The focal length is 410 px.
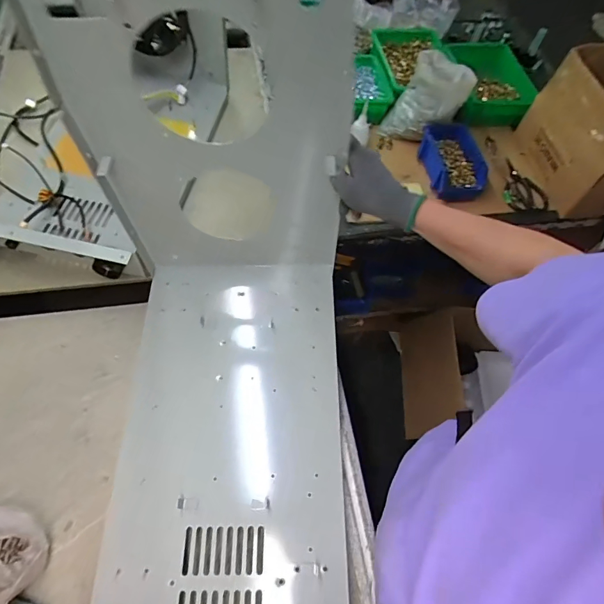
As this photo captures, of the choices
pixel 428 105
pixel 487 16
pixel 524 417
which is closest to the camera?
pixel 524 417

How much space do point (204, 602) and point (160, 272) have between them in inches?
19.44

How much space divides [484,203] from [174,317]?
69.5cm

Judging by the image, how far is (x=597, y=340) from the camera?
0.257 metres

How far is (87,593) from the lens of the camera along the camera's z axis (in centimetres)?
52.1

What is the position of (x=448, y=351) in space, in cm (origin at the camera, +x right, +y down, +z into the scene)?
(48.7, 16.5, 137.1)

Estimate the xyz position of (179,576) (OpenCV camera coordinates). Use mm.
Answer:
(-155, 347, 520)

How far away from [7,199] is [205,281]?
1.378 feet

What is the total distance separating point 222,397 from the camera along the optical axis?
0.629 metres

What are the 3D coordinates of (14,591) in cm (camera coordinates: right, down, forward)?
(-35.3, 35.5, 50.5)

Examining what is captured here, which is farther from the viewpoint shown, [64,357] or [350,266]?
[350,266]

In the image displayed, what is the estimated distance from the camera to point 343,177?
1.689 ft

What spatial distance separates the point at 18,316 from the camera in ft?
2.307

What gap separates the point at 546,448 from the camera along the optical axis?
254mm

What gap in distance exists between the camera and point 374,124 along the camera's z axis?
38.92 inches

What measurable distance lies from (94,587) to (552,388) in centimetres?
57.2

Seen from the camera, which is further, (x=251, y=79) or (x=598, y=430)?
(x=251, y=79)

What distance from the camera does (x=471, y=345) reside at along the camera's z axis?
1.388 metres

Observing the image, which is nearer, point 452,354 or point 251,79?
point 251,79

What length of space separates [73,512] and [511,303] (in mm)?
617

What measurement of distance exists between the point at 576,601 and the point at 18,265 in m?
0.875

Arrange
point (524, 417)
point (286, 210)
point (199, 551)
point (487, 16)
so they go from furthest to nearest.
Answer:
point (487, 16) → point (286, 210) → point (199, 551) → point (524, 417)

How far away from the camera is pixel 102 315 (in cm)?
70.9
